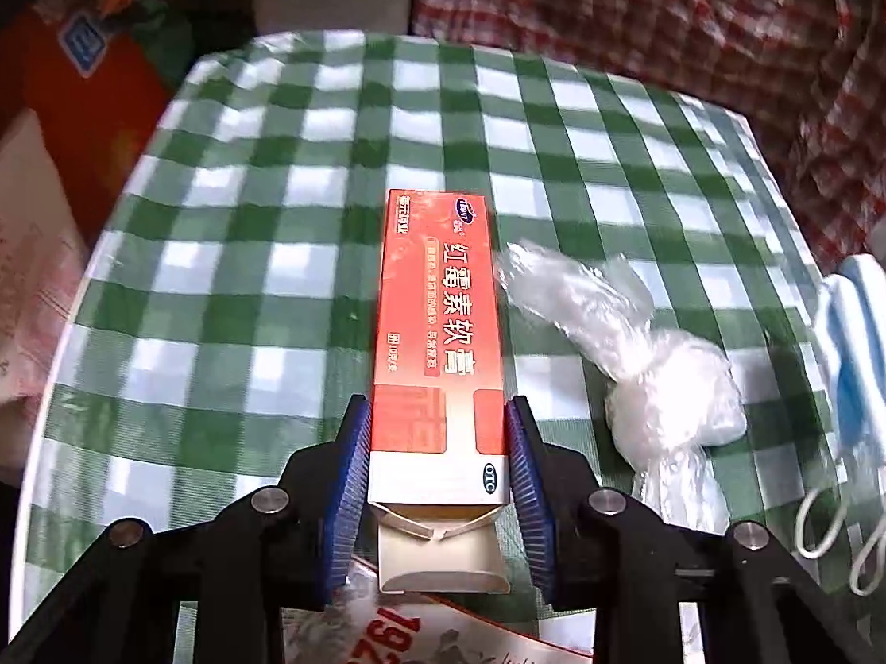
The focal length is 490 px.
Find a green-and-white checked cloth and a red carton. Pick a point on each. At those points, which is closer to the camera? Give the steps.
Green-and-white checked cloth: at (217, 344), depth ≈ 20.0 cm
Red carton: at (438, 451), depth ≈ 11.2 cm
Depths: 11.2 < 20.0
Answer: red carton
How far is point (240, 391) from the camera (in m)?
0.19
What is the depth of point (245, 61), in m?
0.32
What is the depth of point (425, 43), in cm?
34.9
